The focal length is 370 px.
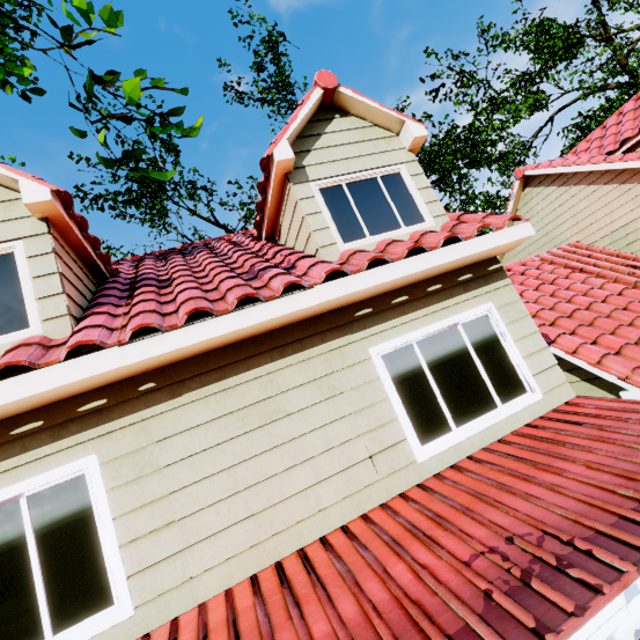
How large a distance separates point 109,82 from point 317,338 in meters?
4.44

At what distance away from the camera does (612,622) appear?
2124mm

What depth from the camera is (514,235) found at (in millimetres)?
4952

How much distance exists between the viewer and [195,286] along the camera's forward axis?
175 inches

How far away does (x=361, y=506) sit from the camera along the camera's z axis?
3.94 meters

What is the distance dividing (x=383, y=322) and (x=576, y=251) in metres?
9.11

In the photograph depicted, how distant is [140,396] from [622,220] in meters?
12.4

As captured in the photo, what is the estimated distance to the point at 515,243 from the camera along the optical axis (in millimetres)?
5130

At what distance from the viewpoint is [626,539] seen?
97.3 inches

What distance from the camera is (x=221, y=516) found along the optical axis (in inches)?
143

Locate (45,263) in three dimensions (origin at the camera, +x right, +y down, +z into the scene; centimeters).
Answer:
(-294, -61, 398)

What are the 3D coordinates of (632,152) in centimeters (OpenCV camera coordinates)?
(832, -447, 965)

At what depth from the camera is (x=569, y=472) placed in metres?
3.38

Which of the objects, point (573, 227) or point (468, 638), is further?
point (573, 227)

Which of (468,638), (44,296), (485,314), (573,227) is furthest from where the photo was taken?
(573,227)

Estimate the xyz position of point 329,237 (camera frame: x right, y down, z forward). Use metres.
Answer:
(0.13, -1.09, 4.86)

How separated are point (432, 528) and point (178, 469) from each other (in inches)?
95.6

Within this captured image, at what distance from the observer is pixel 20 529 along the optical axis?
3.32 m

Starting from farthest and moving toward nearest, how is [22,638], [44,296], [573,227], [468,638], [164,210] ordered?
1. [164,210]
2. [573,227]
3. [44,296]
4. [22,638]
5. [468,638]

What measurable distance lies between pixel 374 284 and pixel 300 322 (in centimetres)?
98

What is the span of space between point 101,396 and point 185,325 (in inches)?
43.7

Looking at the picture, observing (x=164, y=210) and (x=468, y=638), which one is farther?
(x=164, y=210)

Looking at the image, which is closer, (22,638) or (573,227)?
(22,638)
